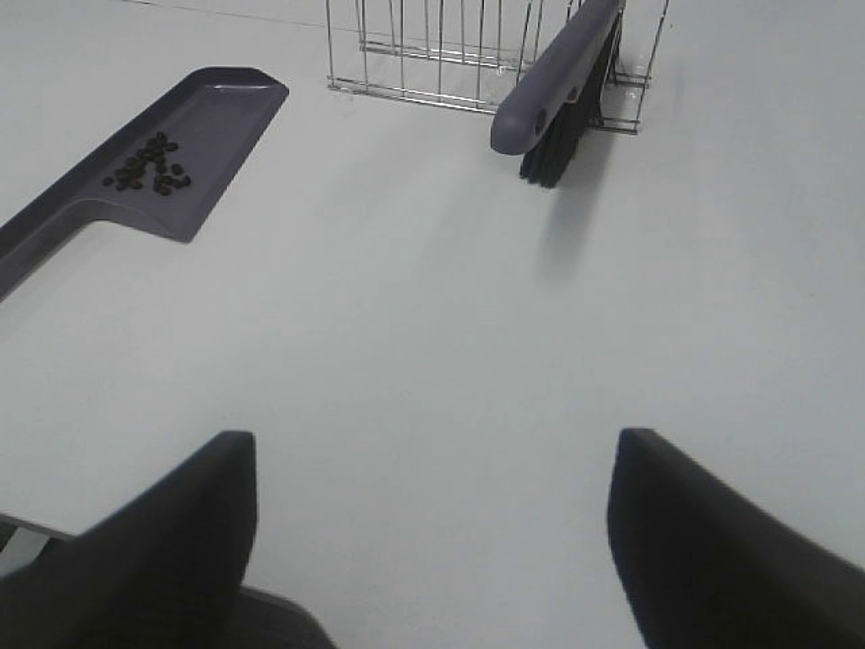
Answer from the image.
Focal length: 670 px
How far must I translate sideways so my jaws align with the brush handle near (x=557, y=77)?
right: 9.0 cm

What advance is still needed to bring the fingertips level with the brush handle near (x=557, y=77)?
36.9 cm

